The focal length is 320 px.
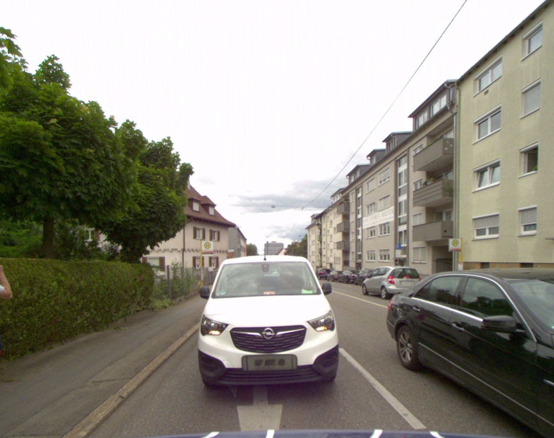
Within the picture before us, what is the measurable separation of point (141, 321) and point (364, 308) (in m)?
8.02

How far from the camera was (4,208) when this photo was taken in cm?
535

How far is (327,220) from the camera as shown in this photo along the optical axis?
62.8 meters

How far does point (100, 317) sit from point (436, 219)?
81.7 ft

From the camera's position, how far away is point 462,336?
9.61 ft

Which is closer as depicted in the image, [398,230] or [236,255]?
[398,230]

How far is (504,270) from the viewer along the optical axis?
1703cm

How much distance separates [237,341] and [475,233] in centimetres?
2066

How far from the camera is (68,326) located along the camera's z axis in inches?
225

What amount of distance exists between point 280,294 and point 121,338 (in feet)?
13.7

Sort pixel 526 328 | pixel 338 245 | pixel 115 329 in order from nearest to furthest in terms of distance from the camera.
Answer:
pixel 526 328 < pixel 115 329 < pixel 338 245

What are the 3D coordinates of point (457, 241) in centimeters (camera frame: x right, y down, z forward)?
(1122, 150, 2017)

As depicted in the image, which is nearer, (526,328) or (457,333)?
(457,333)

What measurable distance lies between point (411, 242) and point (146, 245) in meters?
24.0

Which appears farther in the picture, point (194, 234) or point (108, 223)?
point (194, 234)

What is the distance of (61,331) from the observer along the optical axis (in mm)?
5509

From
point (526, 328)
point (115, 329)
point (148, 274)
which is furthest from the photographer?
point (148, 274)

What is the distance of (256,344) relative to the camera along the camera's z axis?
3328 mm

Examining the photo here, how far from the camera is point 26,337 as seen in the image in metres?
4.62

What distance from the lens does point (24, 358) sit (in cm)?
464

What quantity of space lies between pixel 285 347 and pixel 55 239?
11.5 m

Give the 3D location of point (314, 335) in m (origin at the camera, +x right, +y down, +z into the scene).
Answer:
(0.41, 1.30, 3.38)

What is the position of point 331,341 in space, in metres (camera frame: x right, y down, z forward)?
(0.66, 1.49, 3.70)
